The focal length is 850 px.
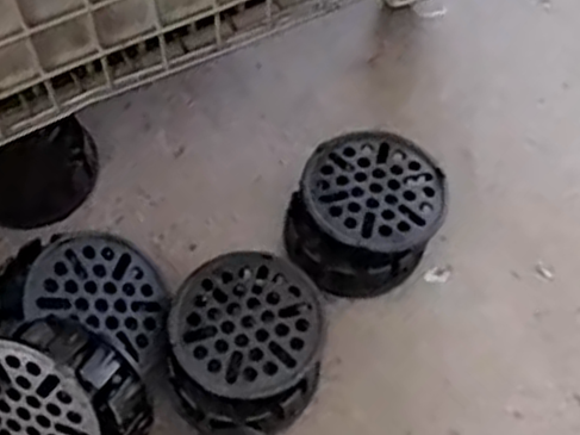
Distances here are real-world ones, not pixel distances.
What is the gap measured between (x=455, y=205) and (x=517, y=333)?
0.444 ft

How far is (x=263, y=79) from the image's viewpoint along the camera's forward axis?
0.931 m

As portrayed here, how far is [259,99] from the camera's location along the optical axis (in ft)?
3.056

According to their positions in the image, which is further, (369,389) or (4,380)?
(369,389)

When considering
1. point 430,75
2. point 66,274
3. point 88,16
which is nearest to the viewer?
point 88,16

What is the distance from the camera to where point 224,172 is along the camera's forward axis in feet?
2.781

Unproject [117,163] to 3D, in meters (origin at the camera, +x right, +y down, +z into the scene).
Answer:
(-0.177, -0.055, 0.862)

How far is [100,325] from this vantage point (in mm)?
722

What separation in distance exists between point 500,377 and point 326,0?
1.202 feet

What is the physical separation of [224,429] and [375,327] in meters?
0.173

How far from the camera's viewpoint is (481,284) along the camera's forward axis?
0.804m

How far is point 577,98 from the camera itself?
2.947 ft

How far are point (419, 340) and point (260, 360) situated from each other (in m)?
0.156

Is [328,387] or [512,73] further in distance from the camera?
[512,73]

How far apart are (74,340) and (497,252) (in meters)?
0.407

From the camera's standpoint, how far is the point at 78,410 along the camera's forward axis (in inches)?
24.85

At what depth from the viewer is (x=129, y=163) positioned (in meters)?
0.863

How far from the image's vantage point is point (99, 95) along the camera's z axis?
0.704 m

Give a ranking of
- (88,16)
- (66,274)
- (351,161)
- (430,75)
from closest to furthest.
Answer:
(88,16) < (66,274) < (351,161) < (430,75)

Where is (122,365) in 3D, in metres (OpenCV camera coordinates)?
(-0.129, 0.113, 0.649)

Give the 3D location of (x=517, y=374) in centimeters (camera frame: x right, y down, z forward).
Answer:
(20.0, 13.8, 76.4)

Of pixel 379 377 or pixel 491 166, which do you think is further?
pixel 491 166

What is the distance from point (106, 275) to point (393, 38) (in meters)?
0.412
